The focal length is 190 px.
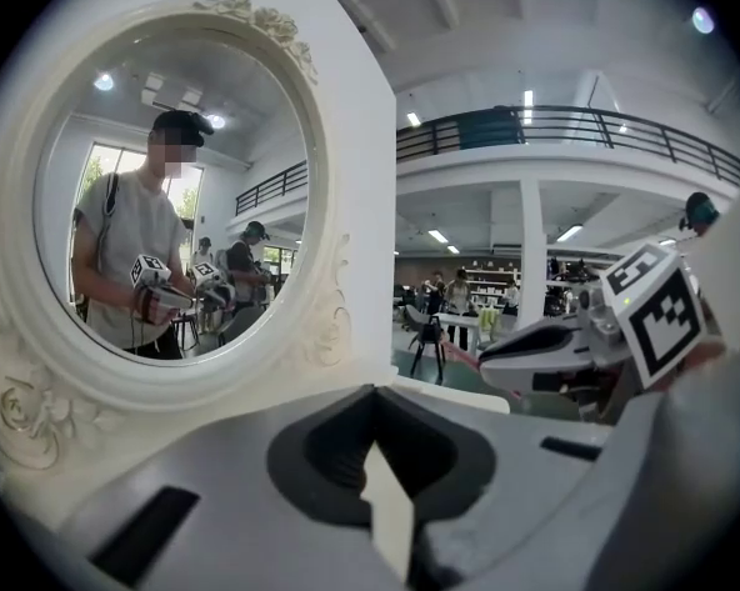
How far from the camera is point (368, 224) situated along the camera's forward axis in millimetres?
532

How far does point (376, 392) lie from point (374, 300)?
0.514 metres

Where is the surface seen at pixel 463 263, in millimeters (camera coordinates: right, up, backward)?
(2421, 844, -4536)

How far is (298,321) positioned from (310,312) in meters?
0.035

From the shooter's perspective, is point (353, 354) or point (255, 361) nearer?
point (255, 361)

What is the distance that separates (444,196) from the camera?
102.74 inches

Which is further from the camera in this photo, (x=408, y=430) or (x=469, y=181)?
(x=469, y=181)

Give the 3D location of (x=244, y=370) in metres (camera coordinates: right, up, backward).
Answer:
(-0.186, -0.111, -0.240)

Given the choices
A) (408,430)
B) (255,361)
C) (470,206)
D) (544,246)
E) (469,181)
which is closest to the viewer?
(408,430)

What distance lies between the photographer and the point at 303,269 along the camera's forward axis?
0.352 meters

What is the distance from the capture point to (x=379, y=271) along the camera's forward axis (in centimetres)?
63.2

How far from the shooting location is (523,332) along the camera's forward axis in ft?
0.539

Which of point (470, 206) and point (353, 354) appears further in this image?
point (470, 206)

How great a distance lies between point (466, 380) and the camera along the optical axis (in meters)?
1.932

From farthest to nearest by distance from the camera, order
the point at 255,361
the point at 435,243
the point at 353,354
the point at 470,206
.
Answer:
1. the point at 435,243
2. the point at 470,206
3. the point at 353,354
4. the point at 255,361

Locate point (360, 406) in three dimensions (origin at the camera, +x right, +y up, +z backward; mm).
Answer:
(-5, -56, -88)

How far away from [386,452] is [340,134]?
55.6cm

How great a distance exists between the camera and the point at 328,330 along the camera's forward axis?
1.305 ft

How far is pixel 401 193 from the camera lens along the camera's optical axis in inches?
99.59

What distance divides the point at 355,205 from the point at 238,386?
0.460 meters

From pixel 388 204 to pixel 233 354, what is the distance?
67.1 centimetres

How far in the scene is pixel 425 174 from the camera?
7.535 feet

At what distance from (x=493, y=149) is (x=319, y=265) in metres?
2.757
